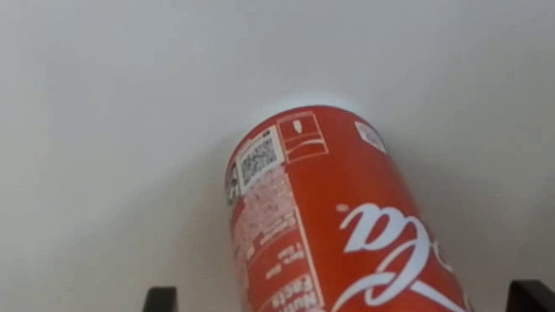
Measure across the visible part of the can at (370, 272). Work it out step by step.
Physical size ≈ 5.1 cm
Opposite edges: (241, 291), (446, 262)
Size in pixels = √((446 - 241)² + (291 - 262)²) = 207 px
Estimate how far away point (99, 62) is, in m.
0.180
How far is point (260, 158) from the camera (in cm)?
18.4
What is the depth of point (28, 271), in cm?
22.9
